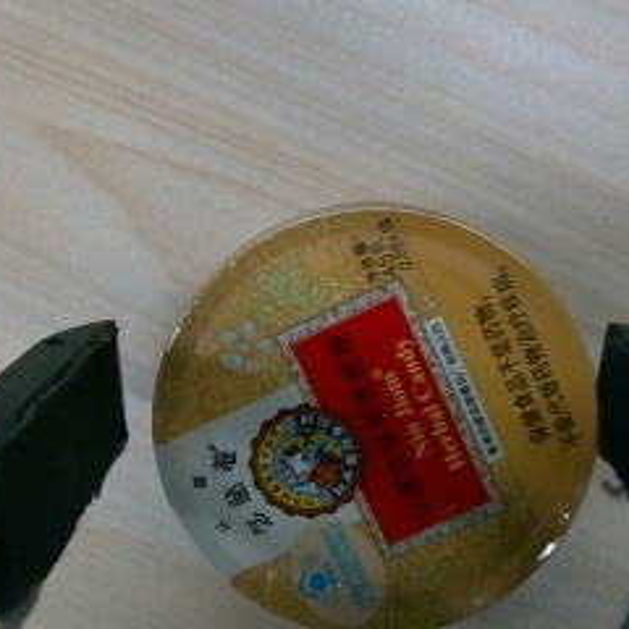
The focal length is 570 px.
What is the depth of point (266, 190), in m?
0.11
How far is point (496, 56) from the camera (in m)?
0.11
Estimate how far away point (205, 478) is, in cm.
9.2
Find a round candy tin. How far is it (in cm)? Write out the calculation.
Pixel: (376, 418)
Edges: (155, 415), (596, 415)
Size in the image = 596 − 155 = 441 px
True size ≈ 7.0 cm
Distance = focal length × true size / size in the image = 570 × 7.0 / 441 = 9.0 cm
